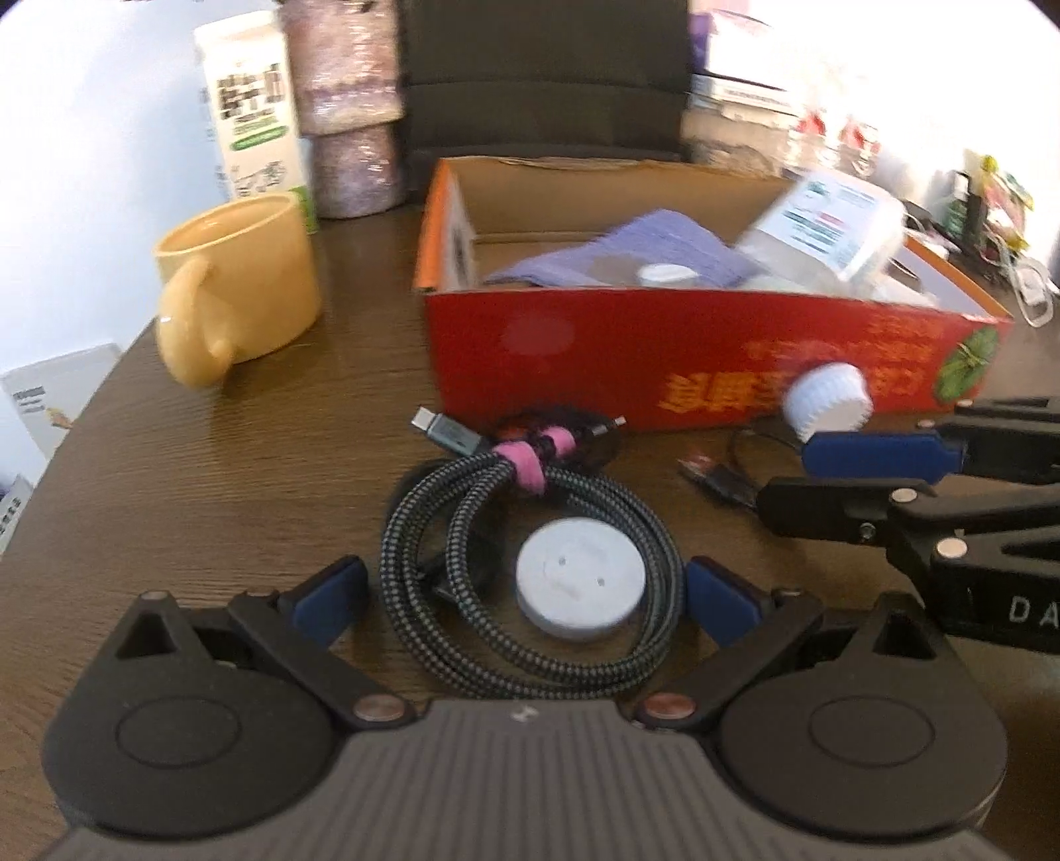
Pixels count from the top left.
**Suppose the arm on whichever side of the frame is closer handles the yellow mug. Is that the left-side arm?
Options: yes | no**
yes

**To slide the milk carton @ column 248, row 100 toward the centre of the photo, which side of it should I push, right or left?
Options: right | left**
left

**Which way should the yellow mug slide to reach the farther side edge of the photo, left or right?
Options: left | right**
right

